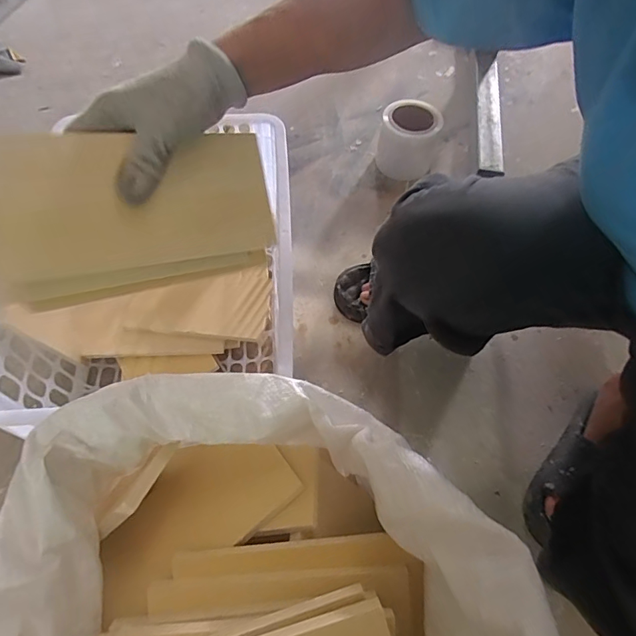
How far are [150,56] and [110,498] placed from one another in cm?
105.0

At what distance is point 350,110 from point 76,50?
66.5cm

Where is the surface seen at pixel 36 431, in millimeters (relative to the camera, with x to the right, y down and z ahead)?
(-194, 78, 308)

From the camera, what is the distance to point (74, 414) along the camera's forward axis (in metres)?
0.316

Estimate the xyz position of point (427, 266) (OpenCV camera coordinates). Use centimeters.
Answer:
(8.4, -4.0, 34.4)

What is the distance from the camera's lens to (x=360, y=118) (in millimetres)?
940

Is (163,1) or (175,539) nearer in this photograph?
(175,539)

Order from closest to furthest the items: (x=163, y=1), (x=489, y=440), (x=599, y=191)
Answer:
(x=599, y=191) → (x=489, y=440) → (x=163, y=1)

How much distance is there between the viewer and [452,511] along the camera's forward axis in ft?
0.869

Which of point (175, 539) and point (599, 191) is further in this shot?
point (175, 539)

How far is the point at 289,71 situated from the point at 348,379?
405 mm

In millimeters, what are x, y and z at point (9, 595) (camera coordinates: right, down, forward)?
(-191, 171, 276)

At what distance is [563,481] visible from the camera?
1.762 ft

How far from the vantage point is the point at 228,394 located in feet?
1.128

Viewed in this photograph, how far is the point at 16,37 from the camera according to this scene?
3.431ft

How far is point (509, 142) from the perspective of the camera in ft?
3.060

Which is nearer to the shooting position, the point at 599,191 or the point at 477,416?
the point at 599,191

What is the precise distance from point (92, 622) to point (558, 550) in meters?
0.406

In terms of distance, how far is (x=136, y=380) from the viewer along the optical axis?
1.100 feet

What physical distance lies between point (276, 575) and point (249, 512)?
5.7cm

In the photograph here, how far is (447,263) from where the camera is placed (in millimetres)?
343

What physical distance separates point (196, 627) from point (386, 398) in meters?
0.384

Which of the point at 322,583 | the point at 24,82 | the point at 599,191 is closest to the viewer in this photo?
the point at 599,191
